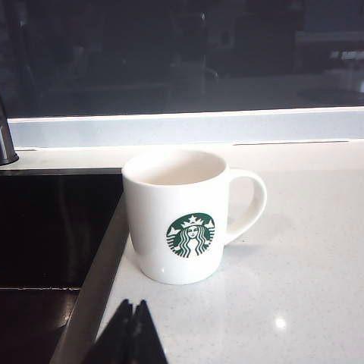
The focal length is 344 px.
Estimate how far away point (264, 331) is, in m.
0.229
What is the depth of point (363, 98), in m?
0.581
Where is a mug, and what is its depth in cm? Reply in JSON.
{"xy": [183, 216], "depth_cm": 25.2}
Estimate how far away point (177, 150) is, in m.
0.319
